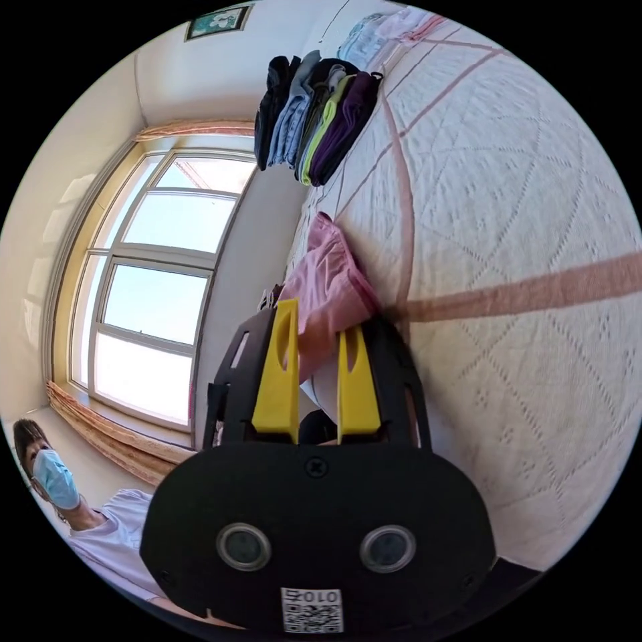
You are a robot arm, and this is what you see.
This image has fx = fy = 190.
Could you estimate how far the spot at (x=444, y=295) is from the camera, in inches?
Depth: 3.0 inches.
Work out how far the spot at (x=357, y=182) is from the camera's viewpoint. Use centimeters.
Maybe 20.2 centimeters.
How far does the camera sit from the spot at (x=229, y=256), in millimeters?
I'd say 1133 millimeters.
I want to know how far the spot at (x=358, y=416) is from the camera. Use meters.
Approximately 0.064 meters.
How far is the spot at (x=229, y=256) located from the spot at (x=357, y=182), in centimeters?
119.1 centimeters or so.
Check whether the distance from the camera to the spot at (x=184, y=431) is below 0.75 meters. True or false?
false
